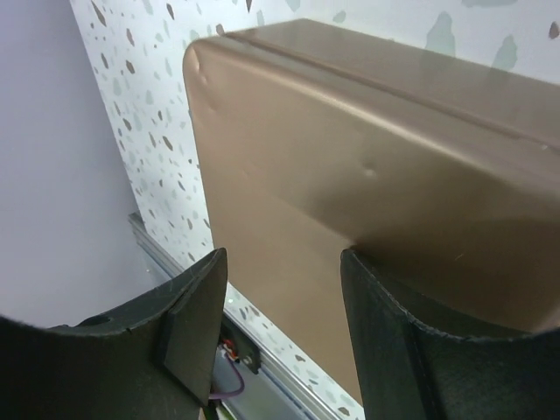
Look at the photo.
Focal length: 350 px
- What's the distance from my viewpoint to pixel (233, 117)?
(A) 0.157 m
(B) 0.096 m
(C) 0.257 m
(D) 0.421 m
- (A) 0.157 m
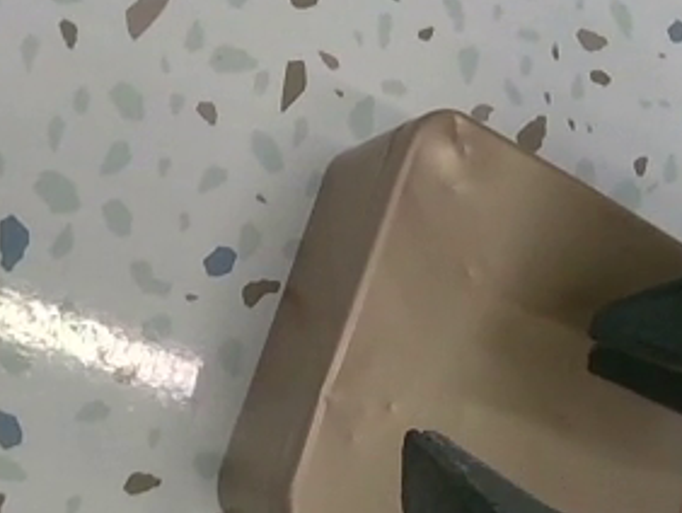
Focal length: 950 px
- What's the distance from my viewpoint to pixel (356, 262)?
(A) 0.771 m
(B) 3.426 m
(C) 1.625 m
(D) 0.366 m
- (D) 0.366 m
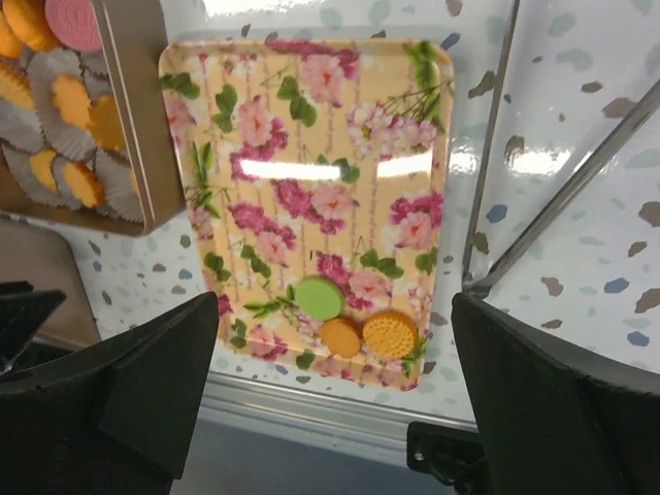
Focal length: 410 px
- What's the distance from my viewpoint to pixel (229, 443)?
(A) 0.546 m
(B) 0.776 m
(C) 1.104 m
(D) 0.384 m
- (A) 0.546 m
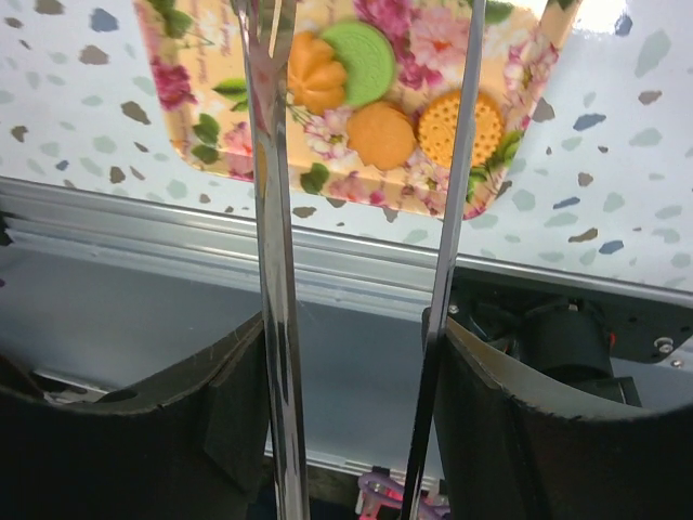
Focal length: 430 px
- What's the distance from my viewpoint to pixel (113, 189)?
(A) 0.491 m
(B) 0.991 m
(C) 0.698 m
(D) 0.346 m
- (D) 0.346 m
